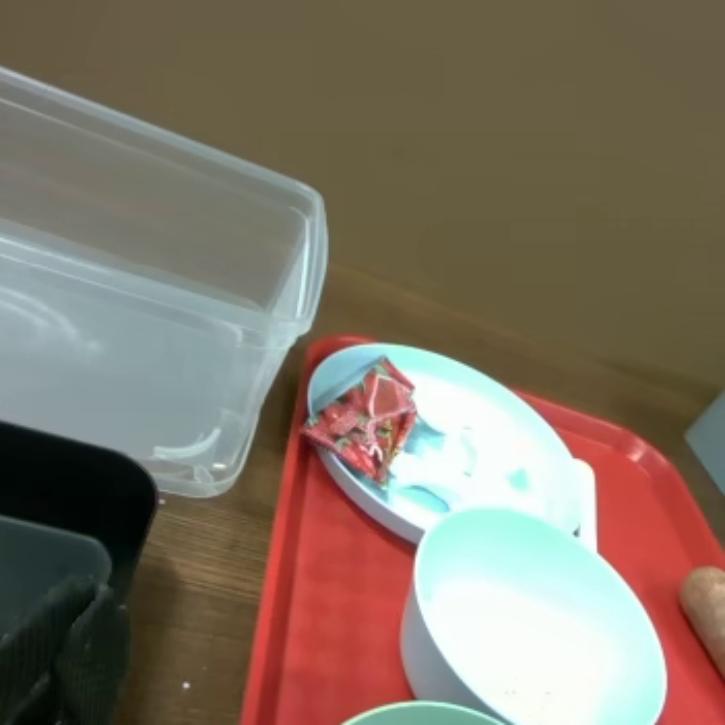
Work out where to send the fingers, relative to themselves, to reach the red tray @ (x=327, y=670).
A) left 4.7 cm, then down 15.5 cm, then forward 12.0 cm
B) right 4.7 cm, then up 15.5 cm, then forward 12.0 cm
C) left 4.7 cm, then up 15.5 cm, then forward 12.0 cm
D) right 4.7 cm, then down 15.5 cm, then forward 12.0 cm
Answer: A
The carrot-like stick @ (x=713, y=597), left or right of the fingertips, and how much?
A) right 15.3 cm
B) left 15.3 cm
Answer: A
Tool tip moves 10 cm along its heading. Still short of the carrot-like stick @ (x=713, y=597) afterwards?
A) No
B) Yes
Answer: B
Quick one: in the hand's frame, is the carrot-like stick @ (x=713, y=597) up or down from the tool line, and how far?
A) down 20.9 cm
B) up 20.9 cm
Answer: A
